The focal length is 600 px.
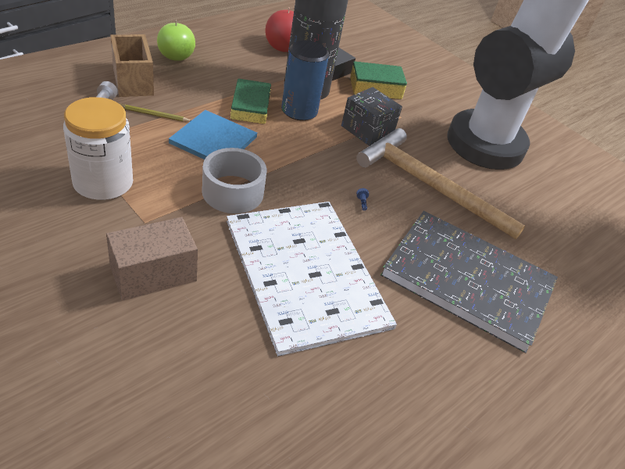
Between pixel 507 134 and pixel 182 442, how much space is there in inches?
28.73

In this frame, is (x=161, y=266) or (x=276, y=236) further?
(x=276, y=236)

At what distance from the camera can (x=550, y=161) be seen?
1.090 meters

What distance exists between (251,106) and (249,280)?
14.26 inches

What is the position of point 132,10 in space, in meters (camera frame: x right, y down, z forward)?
(-0.804, -0.999, 2.676)

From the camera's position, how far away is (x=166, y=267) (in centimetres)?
72.4

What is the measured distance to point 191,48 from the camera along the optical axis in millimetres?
1107

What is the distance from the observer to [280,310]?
2.441 ft

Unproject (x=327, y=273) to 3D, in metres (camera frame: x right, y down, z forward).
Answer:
(0.020, 0.053, 0.799)

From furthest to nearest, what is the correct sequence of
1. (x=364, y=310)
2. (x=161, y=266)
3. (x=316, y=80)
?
(x=316, y=80) → (x=364, y=310) → (x=161, y=266)

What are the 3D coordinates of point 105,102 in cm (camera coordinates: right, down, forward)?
(-27.7, -17.6, 80.1)

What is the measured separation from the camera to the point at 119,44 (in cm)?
104.7

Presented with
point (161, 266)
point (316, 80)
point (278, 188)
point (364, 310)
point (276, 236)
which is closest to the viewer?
point (161, 266)

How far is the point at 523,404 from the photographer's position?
2.349 ft

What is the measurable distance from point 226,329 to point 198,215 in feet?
0.657

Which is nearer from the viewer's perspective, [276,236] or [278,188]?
[276,236]

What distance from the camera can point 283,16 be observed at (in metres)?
1.165

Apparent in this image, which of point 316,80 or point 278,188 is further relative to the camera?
point 316,80

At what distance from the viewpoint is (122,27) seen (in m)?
2.557

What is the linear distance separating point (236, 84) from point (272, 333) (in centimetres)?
56.3

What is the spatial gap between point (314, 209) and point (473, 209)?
255 mm

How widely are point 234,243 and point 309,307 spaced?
0.149 m

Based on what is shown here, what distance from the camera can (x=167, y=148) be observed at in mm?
945
